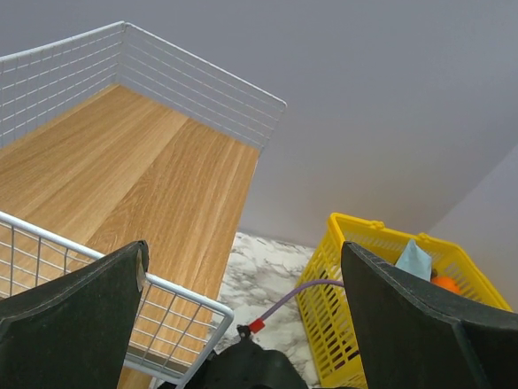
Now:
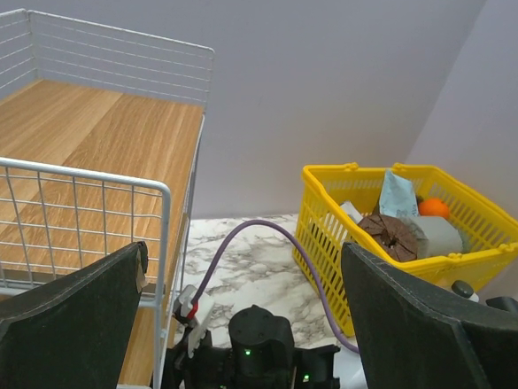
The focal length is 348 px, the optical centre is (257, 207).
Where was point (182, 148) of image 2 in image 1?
[233, 201]
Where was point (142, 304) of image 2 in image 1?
[166, 378]
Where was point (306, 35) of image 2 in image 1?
[373, 89]
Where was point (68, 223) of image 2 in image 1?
hidden
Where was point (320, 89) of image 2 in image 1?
[369, 140]
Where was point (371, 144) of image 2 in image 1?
[401, 204]
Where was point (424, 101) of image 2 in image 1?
[466, 178]
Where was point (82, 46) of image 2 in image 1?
[165, 66]
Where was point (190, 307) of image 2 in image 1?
hidden
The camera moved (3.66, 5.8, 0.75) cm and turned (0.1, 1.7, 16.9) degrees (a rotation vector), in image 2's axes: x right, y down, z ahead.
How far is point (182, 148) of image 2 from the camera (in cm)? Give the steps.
Same point in image 1: (233, 201)
Lens distortion: small
Without the rotation = (233, 201) rotated by (-0.1, -1.7, -16.9) degrees = (222, 210)
Shift in y = 210 - 148 = 62 px
Pixels from centre = 210 - 207 = 3 px
Depth = (focal length * move down - pixels from centre * move ahead) / shift = (348 * 5.8 - 3 * 0.75) / 62 = (2018.4 - 2.25) / 62 = 2016.15 / 62 = 32.5 cm
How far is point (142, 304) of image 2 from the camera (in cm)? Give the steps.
Same point in image 1: (166, 378)
Lens distortion: small
Without the rotation = (166, 378) rotated by (-0.1, -1.7, -16.9) degrees = (209, 401)
Shift in y = 401 - 304 = 97 px
Pixels from centre = 401 - 207 = 194 px
Depth = (focal length * move down - pixels from centre * move ahead) / shift = (348 * 5.8 - 194 * 0.75) / 97 = (2018.4 - 145.5) / 97 = 1872.9 / 97 = 19.3 cm
